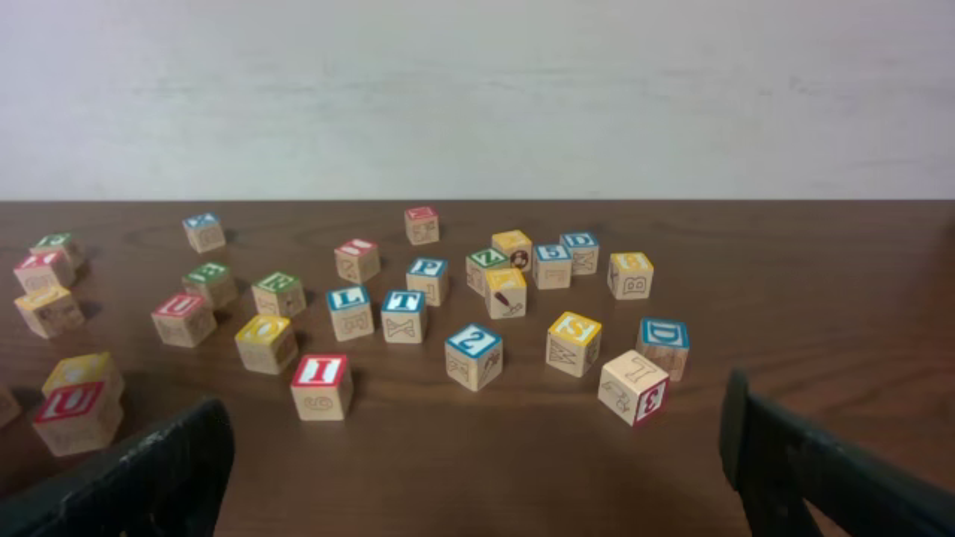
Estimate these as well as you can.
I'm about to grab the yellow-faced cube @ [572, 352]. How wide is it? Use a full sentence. The breadth of the yellow-faced cube @ [572, 352] is about 3.7 centimeters.
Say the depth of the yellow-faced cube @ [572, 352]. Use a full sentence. Along the camera's viewing axis, the yellow-faced cube @ [572, 352] is 34.1 centimeters out.
